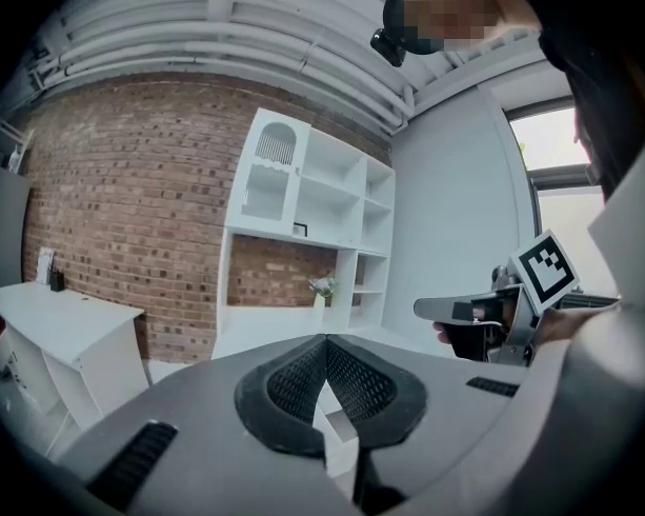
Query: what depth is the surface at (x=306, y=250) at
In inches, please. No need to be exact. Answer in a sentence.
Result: The estimated depth of the surface at (x=306, y=250) from the camera is 43in.
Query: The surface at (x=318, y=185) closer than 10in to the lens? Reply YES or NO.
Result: NO
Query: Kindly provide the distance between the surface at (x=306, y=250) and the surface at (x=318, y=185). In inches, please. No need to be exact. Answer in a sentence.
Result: The surface at (x=306, y=250) and the surface at (x=318, y=185) are 17in apart.
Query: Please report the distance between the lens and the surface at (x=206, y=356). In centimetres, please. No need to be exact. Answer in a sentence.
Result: The surface at (x=206, y=356) is at a depth of 81cm.
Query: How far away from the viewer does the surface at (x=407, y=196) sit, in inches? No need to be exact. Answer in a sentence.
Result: In this image, the depth of the surface at (x=407, y=196) is roughly 51in.
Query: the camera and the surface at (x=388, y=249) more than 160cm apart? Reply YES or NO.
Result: NO
